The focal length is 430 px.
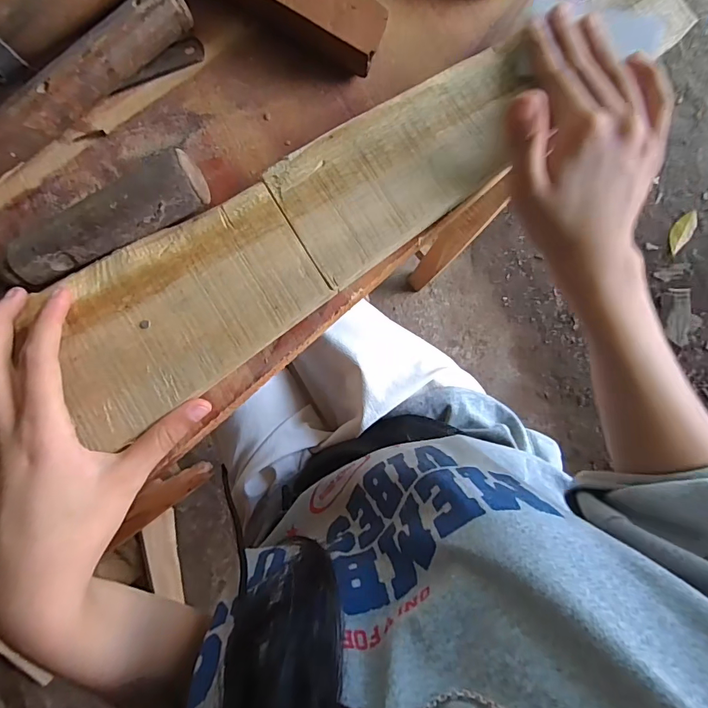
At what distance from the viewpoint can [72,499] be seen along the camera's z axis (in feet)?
0.697

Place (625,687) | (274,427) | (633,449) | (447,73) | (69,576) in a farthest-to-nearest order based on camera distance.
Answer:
(274,427)
(633,449)
(447,73)
(69,576)
(625,687)

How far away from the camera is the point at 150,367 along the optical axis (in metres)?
0.241

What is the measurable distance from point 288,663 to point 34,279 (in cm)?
24.5

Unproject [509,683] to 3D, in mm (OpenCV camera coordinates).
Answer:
(65, 138, 198)

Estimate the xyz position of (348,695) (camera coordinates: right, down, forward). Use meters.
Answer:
(-0.003, 0.162, 0.224)

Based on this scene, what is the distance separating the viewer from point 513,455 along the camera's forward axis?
431mm

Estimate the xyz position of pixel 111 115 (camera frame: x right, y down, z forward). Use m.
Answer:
(-0.162, -0.159, 0.269)

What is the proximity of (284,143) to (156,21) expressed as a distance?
10.6 cm

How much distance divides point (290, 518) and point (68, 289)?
0.927ft

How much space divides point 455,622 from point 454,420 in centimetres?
26.8

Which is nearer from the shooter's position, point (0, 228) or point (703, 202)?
point (0, 228)

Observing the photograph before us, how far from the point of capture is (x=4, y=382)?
0.707 ft

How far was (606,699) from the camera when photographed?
17.9 cm

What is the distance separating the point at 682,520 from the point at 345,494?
23.7cm

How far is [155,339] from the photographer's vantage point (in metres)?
0.242

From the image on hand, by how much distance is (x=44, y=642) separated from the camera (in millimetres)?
210

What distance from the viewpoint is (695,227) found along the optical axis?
1109mm

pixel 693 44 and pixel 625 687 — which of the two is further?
pixel 693 44

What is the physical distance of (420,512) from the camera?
0.302 m

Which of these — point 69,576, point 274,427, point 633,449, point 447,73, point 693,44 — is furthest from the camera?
point 693,44

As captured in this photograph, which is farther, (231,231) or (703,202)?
(703,202)

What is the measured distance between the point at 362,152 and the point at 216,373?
15.5cm
